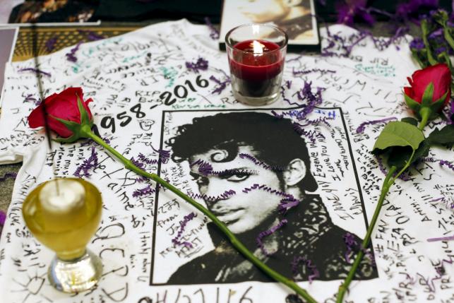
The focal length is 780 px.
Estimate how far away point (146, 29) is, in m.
0.93
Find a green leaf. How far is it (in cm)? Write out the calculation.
Location: (399, 136)
Edge pixels: (377, 139), (422, 133)
Size in the image = √((422 − 377)² + (139 − 133)²) = 45 px
True size ≈ 4.3 cm
Distance from the camera = focal length × true size ÷ size in the image = 780 × 4.3 ÷ 45 = 74.5 cm
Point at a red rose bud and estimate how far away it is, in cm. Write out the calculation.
Location: (63, 112)
Edge pixels: (28, 120), (92, 100)
Size in the image = √((92 − 28)² + (120 − 100)²) = 67 px
True size ≈ 6.5 cm
Distance from the camera = focal length × true size ÷ size in the image = 780 × 6.5 ÷ 67 = 75.7 cm
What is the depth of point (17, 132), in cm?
79.4
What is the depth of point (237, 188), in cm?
73.3
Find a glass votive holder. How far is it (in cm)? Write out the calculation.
Location: (67, 230)
Edge pixels: (57, 178), (78, 291)
Size in the image = √((78 − 57)² + (291 − 178)²) = 115 px
True size ≈ 9.0 cm
Distance from the camera = focal length × true size ÷ size in the image = 780 × 9.0 ÷ 115 = 61.0 cm
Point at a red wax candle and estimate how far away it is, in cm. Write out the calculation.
Location: (256, 67)
Edge pixels: (255, 96), (257, 39)
Size in the image = √((257 − 255)² + (96 − 39)²) = 57 px
True size ≈ 5.8 cm
Distance from the camera = focal length × true size ÷ size in the image = 780 × 5.8 ÷ 57 = 79.4 cm
